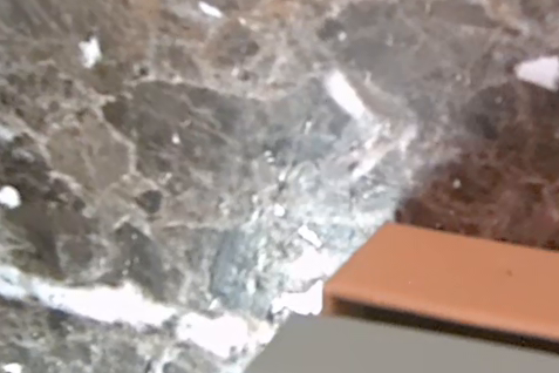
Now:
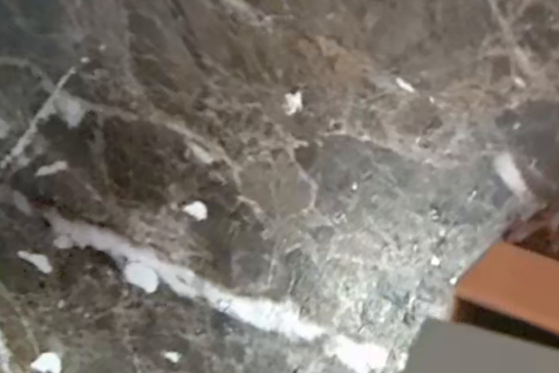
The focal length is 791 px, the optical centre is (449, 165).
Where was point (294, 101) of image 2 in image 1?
[91, 50]
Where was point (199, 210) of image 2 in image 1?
[10, 196]
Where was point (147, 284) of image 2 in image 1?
out of view
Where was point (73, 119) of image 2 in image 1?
out of view
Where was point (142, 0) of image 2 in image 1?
out of view
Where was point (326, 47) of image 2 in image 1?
out of view
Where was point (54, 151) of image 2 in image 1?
out of view
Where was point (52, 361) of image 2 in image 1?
out of view
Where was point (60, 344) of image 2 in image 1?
out of view
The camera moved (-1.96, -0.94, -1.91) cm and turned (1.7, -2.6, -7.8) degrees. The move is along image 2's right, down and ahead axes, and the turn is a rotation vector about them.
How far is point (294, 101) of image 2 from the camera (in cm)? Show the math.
Match in image 1: (91, 50)
Lens distortion: small, but non-square pixels can throw off triangulation
Estimated depth ~ 14.7 cm
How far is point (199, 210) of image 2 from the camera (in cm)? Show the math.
Match in image 1: (10, 196)
Lens distortion: small
Without the rotation = (10, 196) rotated by (-1.7, 2.6, 7.8) degrees = (54, 162)
Parallax in x = 54 - 199 = -145 px
Pixels from centre = 54 - 449 = -395 px
Depth = (focal length * move right - pixels from centre * move ahead) / parallax = (791 * (-1.96) - (-395) * (-1.91)) / (-145) = (-1550.36 - 754.45) / (-145) = -2304.81 / (-145) = 15.9 cm
